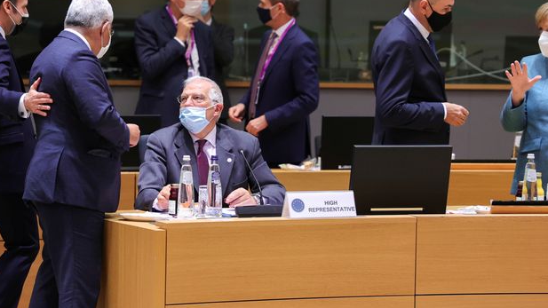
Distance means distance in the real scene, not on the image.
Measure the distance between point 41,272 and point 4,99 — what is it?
0.94 meters

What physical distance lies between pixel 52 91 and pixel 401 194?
1.33 meters

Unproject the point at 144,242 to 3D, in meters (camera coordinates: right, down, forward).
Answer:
(-0.43, 0.29, 6.55)

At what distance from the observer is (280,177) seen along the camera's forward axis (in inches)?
404

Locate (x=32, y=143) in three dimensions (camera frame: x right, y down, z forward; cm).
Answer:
(-109, -5, 900)

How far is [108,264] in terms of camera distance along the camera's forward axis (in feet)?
23.9

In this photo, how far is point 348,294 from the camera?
6777 mm

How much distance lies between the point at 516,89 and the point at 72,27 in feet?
6.76

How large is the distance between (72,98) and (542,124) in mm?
2404

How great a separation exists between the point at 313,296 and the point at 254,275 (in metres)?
0.25

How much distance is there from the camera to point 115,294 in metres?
7.09

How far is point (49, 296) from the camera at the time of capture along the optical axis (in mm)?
7570

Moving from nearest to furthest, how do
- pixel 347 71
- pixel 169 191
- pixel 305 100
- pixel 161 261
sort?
pixel 161 261 → pixel 169 191 → pixel 305 100 → pixel 347 71

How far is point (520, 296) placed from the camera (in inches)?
276

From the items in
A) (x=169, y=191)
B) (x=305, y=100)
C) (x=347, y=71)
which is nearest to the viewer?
(x=169, y=191)

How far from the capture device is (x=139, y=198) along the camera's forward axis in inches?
306

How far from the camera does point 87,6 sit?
749 centimetres

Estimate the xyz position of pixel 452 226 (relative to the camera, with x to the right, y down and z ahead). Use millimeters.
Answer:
(620, 253, 6936)

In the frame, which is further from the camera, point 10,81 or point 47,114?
point 10,81

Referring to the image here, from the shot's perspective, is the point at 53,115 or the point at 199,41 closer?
the point at 53,115

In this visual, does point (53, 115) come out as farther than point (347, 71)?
No

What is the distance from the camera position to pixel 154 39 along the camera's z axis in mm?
12721

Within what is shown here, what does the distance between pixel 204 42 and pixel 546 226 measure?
6.05m
